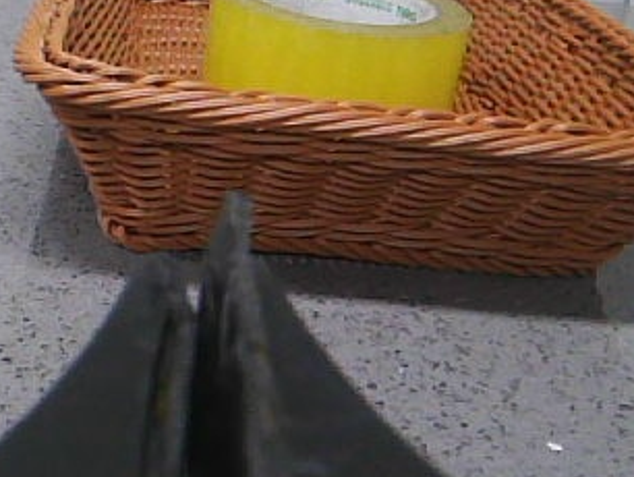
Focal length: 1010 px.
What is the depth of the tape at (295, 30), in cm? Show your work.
Actual span ≈ 10.4 cm
Opposite edges: (211, 21), (464, 49)
Span in pixels = √((464 − 211)² + (49 − 21)²) = 255 px
Depth = focal length × actual span ÷ span in pixels = 1010 × 10.4 ÷ 255 = 41.2 cm
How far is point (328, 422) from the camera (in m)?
0.081
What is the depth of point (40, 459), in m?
0.075
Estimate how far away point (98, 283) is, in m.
0.318
